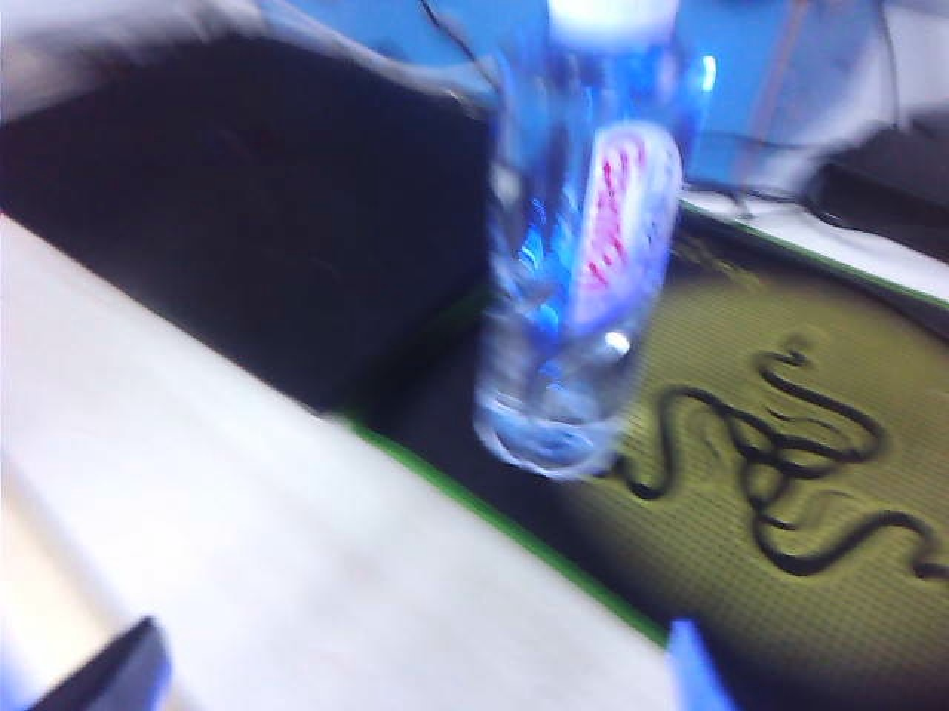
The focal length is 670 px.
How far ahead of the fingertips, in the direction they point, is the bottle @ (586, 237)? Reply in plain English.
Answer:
The along-axis distance from the fingertips to the bottle @ (586, 237) works out to 121 millimetres.
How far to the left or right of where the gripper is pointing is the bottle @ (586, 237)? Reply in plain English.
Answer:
Centering the tool tip on the bottle @ (586, 237) calls for a sideways translation of 36 millimetres right.
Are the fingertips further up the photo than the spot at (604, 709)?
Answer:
Yes.
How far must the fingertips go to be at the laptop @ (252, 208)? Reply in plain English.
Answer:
The gap from the gripper tips to the laptop @ (252, 208) is around 316 millimetres.
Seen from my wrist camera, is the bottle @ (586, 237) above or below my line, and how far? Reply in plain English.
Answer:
In the end effector's frame, the bottle @ (586, 237)'s up/down displacement from the approach line is 9 millimetres up.
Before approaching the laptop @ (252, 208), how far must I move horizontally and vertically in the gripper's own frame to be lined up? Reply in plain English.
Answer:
In the tool frame, pointing the fingers straight at the laptop @ (252, 208) calls for a shift of 122 millimetres left and 42 millimetres down.
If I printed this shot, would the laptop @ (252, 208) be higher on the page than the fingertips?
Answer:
Yes.
